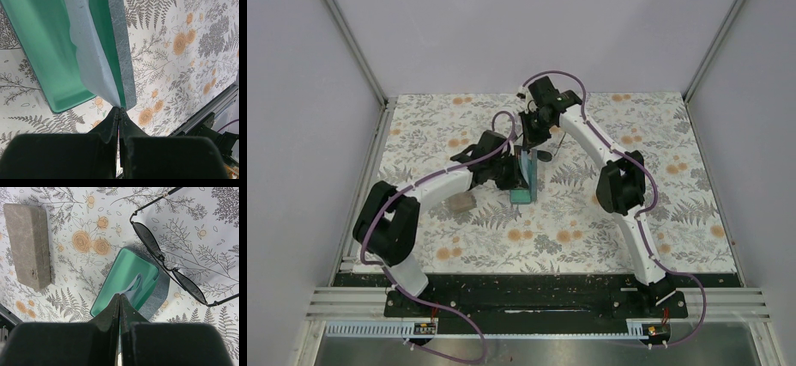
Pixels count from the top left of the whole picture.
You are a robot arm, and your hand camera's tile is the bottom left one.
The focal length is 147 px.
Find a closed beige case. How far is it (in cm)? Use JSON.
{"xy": [28, 245], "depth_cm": 26.6}
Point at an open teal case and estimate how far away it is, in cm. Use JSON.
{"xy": [123, 278], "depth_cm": 25.0}
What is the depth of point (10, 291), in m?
0.407
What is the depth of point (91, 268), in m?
0.274
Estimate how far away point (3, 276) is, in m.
0.393
